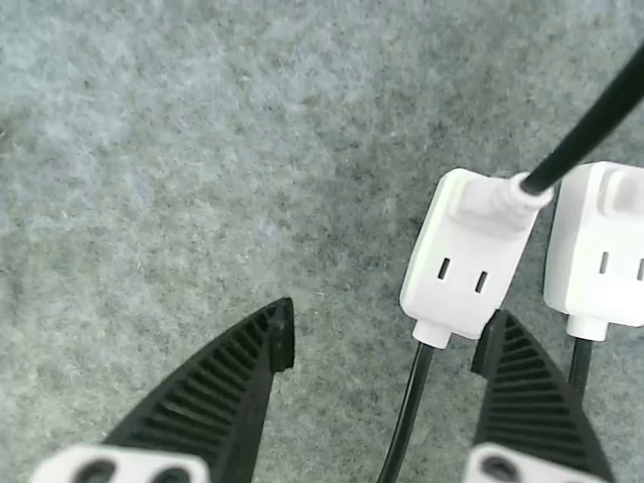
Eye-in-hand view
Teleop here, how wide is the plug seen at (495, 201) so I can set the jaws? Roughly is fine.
3 cm
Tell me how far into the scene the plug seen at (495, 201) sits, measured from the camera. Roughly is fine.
12 cm
